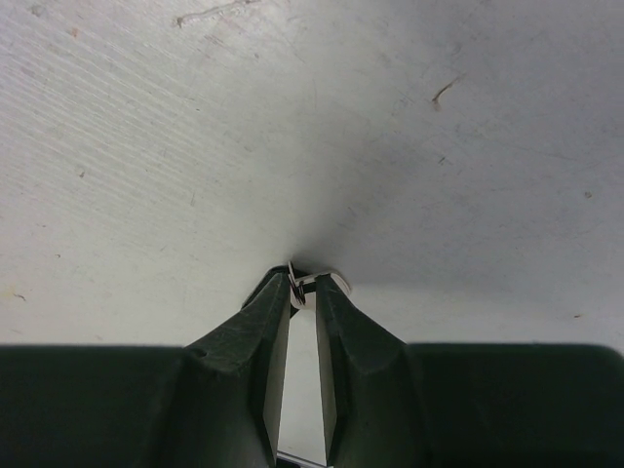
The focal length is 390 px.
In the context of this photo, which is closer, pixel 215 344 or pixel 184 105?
pixel 215 344

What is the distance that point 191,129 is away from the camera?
0.367ft

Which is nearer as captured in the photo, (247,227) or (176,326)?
(247,227)

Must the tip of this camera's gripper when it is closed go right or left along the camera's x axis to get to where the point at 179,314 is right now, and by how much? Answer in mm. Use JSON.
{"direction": "left", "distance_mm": 62}

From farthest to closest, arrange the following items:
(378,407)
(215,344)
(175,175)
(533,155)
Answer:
1. (175,175)
2. (533,155)
3. (215,344)
4. (378,407)

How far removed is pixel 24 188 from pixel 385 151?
0.428 feet

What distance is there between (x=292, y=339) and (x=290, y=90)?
0.431ft

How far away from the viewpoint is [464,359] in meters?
0.033

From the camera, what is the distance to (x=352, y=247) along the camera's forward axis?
0.139 metres

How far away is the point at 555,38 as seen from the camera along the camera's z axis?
0.271 feet

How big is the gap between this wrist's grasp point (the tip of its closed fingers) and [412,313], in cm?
5.1

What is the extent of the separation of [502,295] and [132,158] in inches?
5.60

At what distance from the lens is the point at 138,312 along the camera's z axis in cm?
19.5

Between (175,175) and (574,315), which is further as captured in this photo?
(574,315)

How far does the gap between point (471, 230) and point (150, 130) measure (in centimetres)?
10.6

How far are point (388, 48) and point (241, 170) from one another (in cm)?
5.6

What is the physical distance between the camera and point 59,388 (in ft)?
0.101

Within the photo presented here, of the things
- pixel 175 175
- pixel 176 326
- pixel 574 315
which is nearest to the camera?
pixel 175 175

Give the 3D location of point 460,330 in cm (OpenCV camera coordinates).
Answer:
(6.6, 4.3, 16.8)

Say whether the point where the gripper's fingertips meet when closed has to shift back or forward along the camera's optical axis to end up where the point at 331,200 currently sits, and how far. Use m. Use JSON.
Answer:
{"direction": "back", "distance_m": 0.025}

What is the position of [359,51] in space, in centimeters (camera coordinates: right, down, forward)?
(1.2, -4.3, 9.0)

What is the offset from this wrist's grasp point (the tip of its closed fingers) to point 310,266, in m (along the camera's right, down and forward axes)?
(0.003, -0.006, 0.001)

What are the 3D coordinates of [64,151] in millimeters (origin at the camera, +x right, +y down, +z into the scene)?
(-80, -27, 124)

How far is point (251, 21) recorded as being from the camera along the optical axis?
8.9cm

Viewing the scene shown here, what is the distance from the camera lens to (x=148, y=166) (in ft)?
0.408

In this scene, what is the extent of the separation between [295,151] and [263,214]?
0.097 ft

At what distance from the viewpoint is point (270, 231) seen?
0.139m
